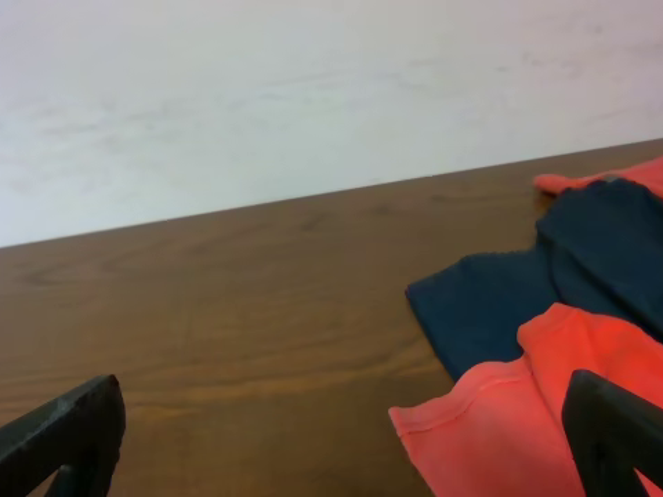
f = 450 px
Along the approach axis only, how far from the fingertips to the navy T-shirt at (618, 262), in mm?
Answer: About 224 millimetres along the axis.
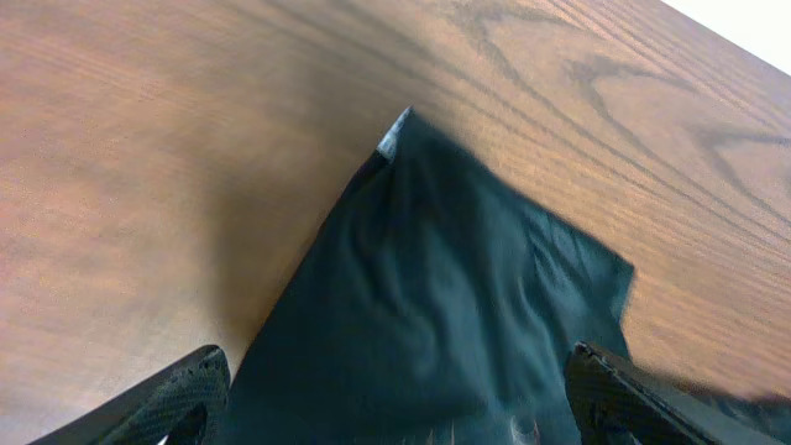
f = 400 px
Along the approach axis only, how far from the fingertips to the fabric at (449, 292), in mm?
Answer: About 99 millimetres along the axis.
